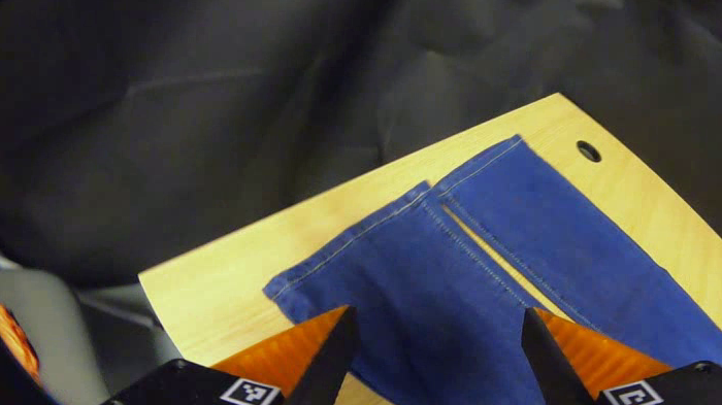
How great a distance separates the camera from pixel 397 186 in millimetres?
289

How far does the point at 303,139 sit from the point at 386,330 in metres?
0.635

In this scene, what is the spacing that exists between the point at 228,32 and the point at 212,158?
0.280 meters

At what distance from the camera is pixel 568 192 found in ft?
1.076

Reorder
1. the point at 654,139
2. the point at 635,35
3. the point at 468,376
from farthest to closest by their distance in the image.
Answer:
the point at 654,139, the point at 635,35, the point at 468,376

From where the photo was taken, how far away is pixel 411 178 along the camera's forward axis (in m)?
0.297

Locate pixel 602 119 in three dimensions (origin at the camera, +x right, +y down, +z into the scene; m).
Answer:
(0.467, -0.184, 0.500)

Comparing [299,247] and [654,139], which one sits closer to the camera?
[299,247]

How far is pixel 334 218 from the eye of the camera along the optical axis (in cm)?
25.5

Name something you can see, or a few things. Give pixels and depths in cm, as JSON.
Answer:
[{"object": "light wooden table", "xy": [691, 228], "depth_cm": 35.5}, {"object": "cuffs", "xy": [402, 208], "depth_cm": 27.2}]

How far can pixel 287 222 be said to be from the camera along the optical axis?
0.244m

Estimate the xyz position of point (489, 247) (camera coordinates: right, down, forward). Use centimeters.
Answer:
(10.6, 4.5, 25.9)

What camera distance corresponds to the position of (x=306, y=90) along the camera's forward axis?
0.628 meters

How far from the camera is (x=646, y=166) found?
0.442 m

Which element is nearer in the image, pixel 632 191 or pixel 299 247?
pixel 299 247

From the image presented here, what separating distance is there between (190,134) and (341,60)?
13.38 inches

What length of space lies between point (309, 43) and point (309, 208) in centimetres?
41.4

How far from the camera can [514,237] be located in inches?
10.62
